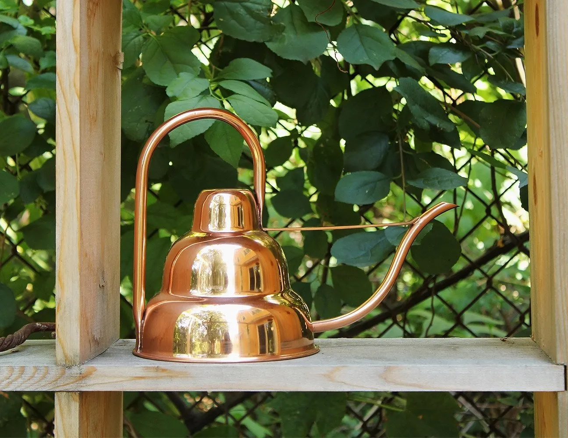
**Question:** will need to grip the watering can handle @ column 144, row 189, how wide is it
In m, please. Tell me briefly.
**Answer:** Probably around 0.125 m.

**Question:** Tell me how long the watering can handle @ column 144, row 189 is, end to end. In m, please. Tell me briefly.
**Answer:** 0.232 m.

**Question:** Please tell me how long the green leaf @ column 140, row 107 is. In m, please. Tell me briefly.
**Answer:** About 0.078 m.

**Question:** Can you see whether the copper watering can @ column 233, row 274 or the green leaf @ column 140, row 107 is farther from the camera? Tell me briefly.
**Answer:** Probably the green leaf.

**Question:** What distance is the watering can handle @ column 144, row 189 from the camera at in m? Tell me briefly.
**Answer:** 0.920 m.

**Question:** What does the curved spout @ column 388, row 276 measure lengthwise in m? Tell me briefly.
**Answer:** It's about 0.170 m long.

